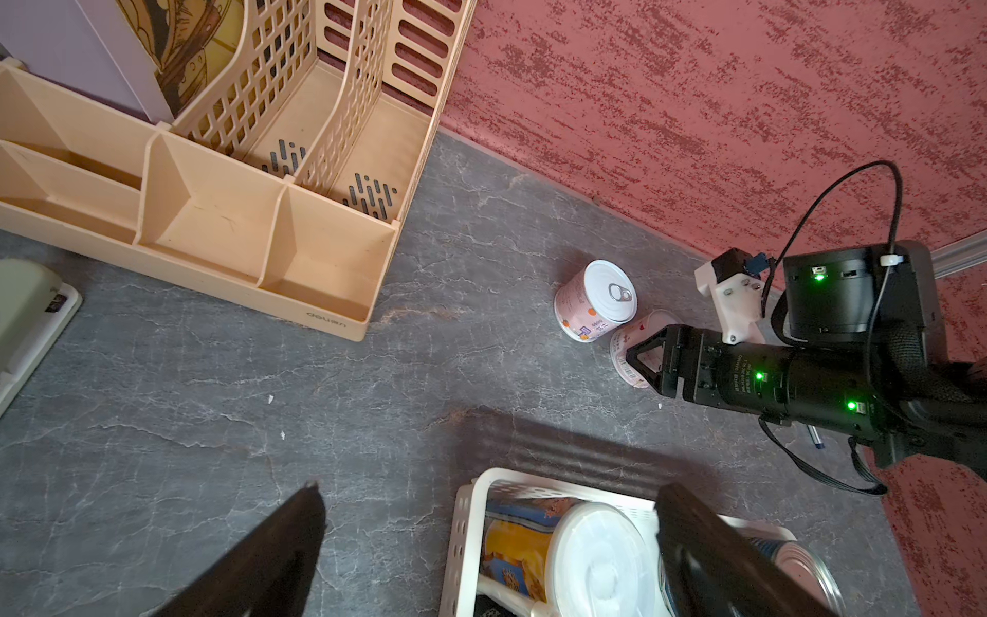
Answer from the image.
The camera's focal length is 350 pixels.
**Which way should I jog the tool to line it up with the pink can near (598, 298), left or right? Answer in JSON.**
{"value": "right"}

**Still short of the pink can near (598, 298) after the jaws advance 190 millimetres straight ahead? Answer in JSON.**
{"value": true}

